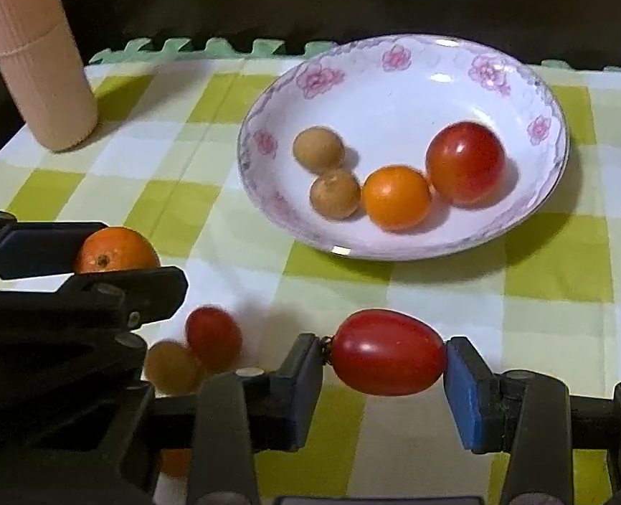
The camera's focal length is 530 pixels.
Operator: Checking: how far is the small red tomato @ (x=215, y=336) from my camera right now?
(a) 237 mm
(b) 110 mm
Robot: a
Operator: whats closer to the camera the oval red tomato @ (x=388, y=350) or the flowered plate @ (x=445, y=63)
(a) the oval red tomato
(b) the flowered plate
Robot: a
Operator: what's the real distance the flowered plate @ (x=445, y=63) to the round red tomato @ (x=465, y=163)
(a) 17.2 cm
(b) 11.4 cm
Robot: b
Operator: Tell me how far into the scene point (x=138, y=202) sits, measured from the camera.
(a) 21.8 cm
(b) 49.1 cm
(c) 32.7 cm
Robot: c
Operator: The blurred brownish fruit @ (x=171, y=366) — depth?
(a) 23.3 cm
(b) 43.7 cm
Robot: a
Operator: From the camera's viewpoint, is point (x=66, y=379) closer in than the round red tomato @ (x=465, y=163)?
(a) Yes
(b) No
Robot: a
